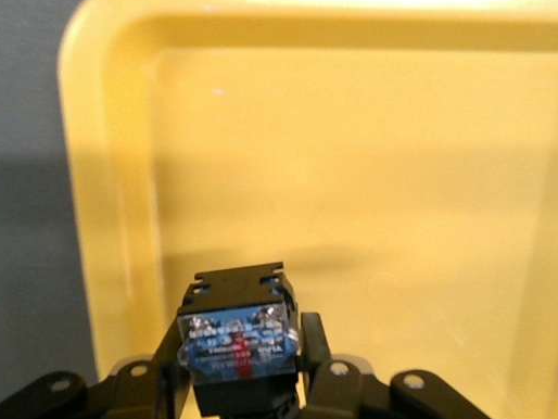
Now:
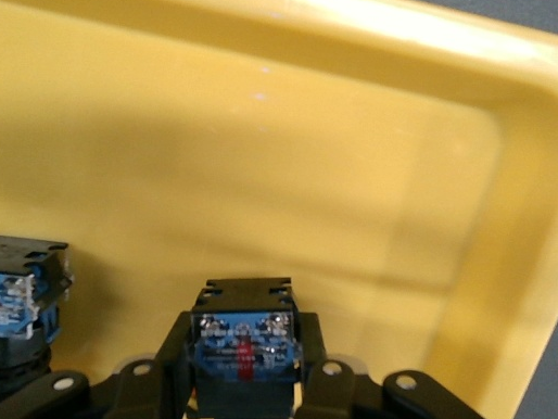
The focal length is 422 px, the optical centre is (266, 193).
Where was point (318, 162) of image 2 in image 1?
[485, 123]
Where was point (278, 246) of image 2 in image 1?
[460, 198]
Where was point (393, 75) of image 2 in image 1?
[544, 41]
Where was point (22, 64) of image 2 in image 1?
[246, 96]
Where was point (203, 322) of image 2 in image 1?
moved
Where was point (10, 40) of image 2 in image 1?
[235, 78]
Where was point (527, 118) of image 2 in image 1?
out of view
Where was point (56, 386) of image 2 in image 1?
on the gripper
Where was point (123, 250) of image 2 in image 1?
[338, 230]
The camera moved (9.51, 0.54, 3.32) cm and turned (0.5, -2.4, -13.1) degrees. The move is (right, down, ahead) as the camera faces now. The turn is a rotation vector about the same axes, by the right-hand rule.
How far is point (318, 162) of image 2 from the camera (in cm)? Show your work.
In image 1: (485, 123)
Lens distortion: small
Without the rotation = (485, 123) rotated by (-0.5, 2.4, 13.1) degrees = (518, 180)
Parallax in x = 518 − 318 = 200 px
Pixels from centre = 518 − 266 = 252 px
Depth = (focal length × move right − pixels from centre × move ahead) ÷ parallax = (422 × 9.51 − 252 × 3.32) ÷ 200 = (4013.22 − 836.64) ÷ 200 = 3176.58 ÷ 200 = 15.9 cm
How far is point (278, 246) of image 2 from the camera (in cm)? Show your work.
In image 1: (460, 198)
Lens distortion: small
Without the rotation = (460, 198) rotated by (-0.5, 2.4, 13.1) degrees = (475, 249)
Parallax in x = 475 − 278 = 197 px
Pixels from centre = 475 − 266 = 209 px
Depth = (focal length × move right − pixels from centre × move ahead) ÷ parallax = (422 × 9.51 − 209 × 3.32) ÷ 197 = (4013.22 − 693.88) ÷ 197 = 3319.34 ÷ 197 = 16.8 cm
